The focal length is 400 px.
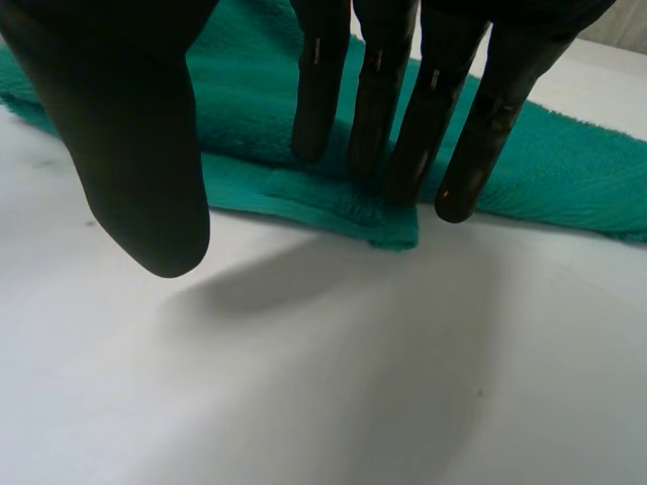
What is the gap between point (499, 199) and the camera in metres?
0.18

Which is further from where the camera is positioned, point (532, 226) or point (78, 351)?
point (532, 226)

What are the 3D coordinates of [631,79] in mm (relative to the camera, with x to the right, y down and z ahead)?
(327, -168, 414)

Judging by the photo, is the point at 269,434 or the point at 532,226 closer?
the point at 269,434

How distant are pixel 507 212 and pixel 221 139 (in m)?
0.14

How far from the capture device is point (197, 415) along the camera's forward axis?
0.347 feet

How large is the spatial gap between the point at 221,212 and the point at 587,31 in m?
0.64

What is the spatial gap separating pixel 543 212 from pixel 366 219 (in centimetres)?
8.3

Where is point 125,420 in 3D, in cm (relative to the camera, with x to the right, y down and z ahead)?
(-5.1, 4.8, 10.4)

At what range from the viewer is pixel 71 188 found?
0.17 m

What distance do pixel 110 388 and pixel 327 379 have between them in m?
0.06

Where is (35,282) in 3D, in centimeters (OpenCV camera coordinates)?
(-9.6, 1.5, 13.3)

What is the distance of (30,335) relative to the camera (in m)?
0.12

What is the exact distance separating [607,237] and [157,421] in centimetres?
19.1

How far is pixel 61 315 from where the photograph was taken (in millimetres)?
125

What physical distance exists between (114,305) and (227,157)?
0.09 m

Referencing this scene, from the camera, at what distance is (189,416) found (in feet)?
0.34

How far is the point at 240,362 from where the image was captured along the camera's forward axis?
117mm

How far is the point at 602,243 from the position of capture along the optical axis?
0.17 meters

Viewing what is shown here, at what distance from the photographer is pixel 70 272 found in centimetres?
13.7
